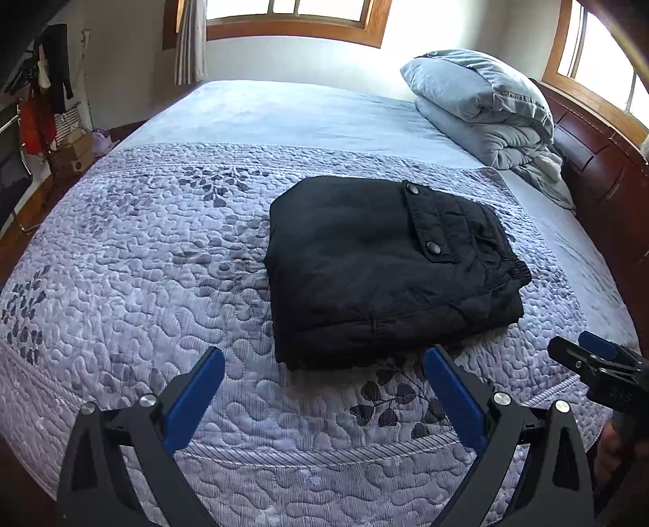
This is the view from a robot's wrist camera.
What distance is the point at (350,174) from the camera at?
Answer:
50.3 cm
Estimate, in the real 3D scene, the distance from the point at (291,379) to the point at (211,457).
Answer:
11.2 cm
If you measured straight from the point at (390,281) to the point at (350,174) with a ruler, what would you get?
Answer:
36.1 cm
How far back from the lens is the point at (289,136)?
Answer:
61.2 cm
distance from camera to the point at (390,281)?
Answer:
21.8 cm
